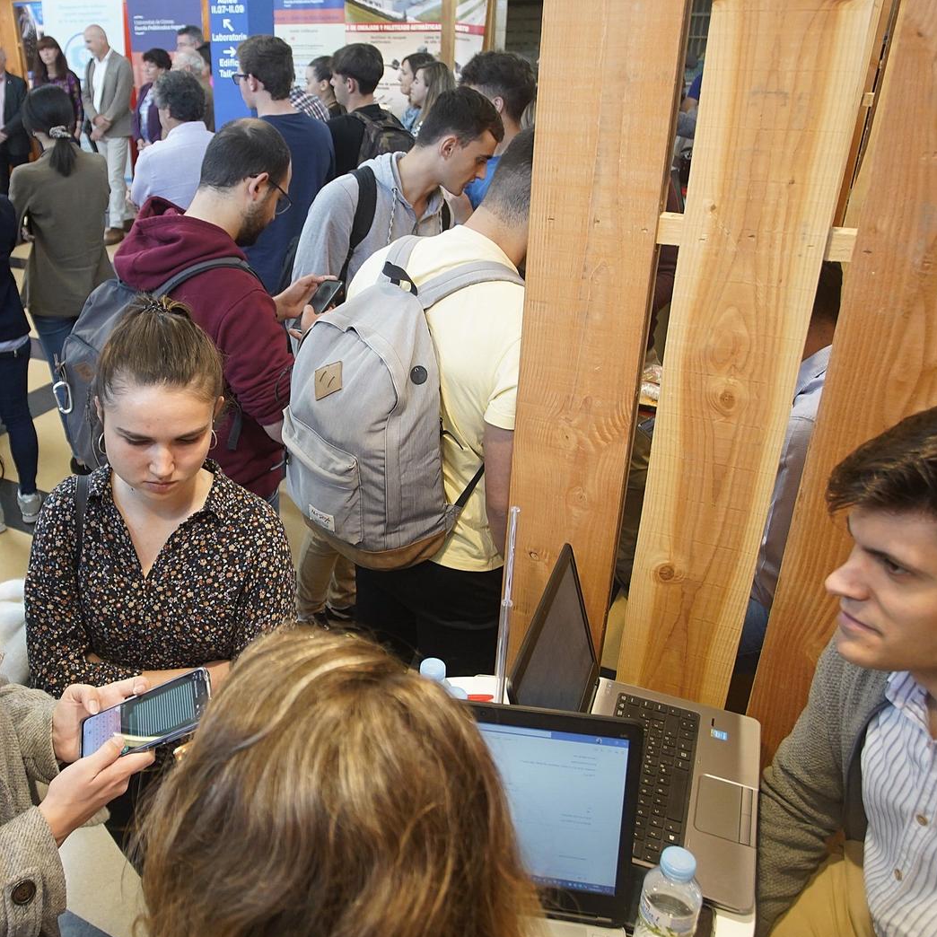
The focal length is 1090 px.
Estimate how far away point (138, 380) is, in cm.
141.7
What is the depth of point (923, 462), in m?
1.072
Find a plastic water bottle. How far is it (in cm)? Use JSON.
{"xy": [665, 923], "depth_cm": 115.6}
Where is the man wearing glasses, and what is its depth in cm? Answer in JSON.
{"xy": [229, 291], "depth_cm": 201.0}
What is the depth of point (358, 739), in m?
0.741
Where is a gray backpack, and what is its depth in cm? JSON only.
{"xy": [376, 418], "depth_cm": 164.6}
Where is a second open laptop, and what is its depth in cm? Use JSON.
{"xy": [672, 747], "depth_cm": 139.1}
